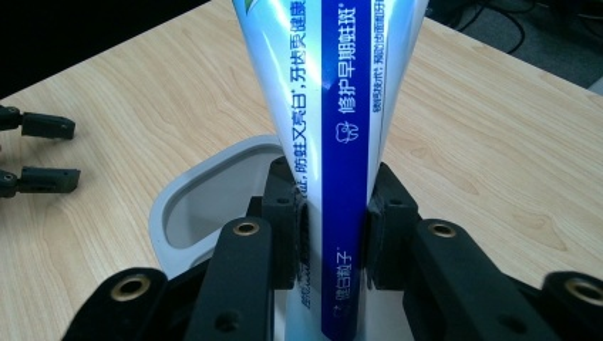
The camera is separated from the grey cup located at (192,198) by 5.6 in.
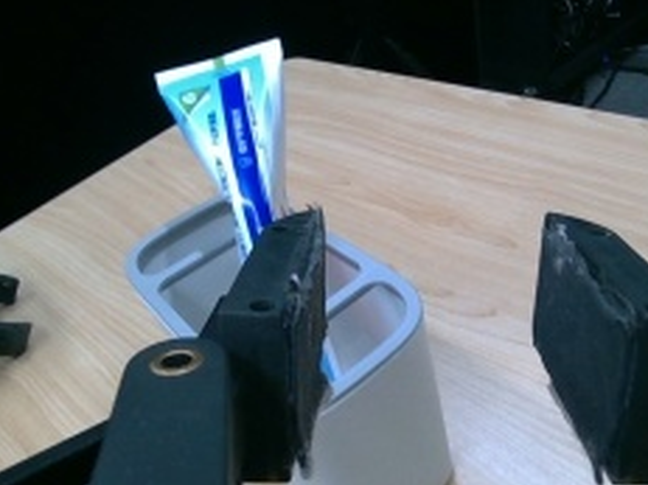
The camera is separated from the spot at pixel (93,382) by 16.0 in.
